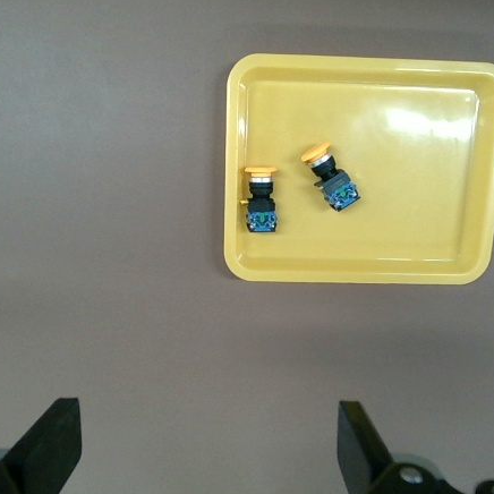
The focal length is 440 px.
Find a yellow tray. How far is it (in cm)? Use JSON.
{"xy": [365, 269], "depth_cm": 56.0}
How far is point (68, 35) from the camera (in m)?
0.507
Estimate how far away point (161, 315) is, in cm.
57.7
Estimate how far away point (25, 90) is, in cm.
51.7
